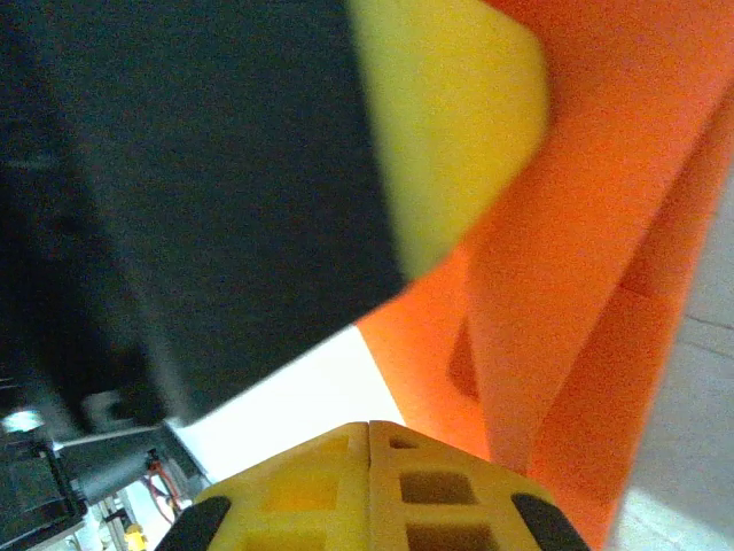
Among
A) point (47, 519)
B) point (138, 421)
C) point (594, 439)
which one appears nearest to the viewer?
point (138, 421)

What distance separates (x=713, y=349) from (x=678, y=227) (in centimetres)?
1.9

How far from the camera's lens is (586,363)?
8.3cm

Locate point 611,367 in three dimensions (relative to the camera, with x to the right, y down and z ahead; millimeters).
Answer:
(45, 16, 80)

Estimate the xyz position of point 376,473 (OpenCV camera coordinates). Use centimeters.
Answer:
(0.2, 3.0, 6.9)

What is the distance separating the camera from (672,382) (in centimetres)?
7.2

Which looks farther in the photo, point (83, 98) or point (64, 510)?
point (64, 510)

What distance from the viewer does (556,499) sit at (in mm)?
97

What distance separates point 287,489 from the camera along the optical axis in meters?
0.07

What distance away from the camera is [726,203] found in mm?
60

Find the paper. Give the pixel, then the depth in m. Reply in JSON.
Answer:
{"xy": [574, 287], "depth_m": 0.080}

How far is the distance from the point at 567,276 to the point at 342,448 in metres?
0.05

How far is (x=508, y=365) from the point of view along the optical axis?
3.71 inches

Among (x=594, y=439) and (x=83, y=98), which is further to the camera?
(x=594, y=439)

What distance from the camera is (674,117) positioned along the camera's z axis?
61mm

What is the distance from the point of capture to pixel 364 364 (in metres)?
0.14

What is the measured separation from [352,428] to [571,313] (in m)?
0.05
